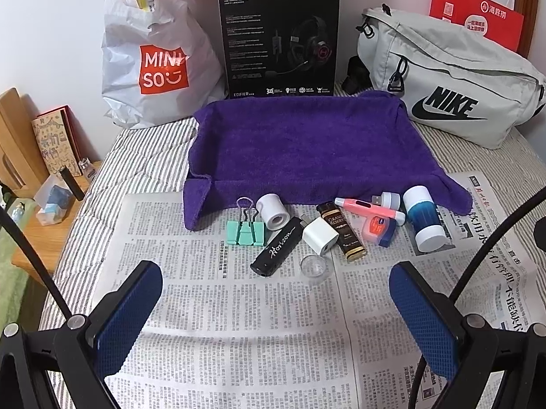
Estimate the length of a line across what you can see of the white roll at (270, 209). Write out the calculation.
True span ≈ 4.2 cm
Edge pixels: (262, 196), (282, 227)
Span in pixels = √((282 − 262)² + (227 − 196)²) = 37 px
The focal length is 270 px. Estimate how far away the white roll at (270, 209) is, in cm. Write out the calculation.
Depth = focal length × true span / span in pixels = 270 × 4.2 / 37 = 30.6 cm
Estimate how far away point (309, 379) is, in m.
0.19
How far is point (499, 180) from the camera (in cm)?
34.7
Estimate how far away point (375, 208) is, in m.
0.31
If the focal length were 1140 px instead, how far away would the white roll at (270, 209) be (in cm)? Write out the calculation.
Depth = focal length × true span / span in pixels = 1140 × 4.2 / 37 = 129.4 cm
